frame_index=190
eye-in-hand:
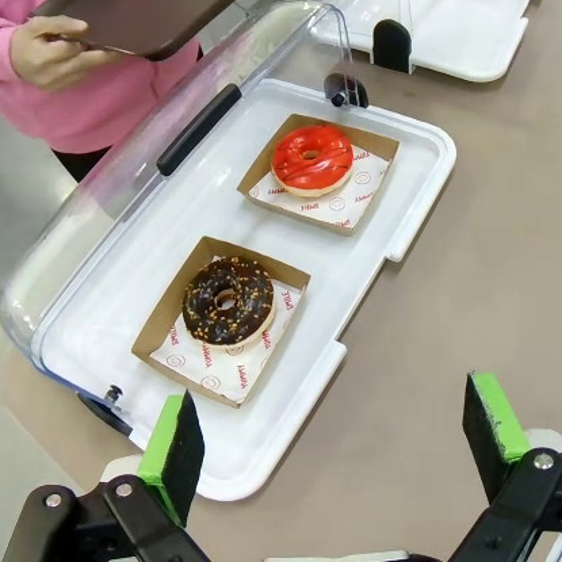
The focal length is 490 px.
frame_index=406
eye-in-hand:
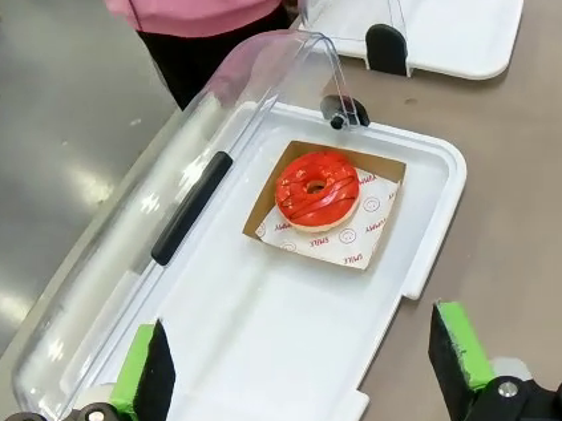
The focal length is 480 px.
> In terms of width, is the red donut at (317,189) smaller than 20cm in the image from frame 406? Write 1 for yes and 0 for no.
1
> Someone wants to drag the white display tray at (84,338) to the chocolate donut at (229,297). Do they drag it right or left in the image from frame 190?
Right.
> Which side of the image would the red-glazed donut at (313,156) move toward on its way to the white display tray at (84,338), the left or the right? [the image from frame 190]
Left.
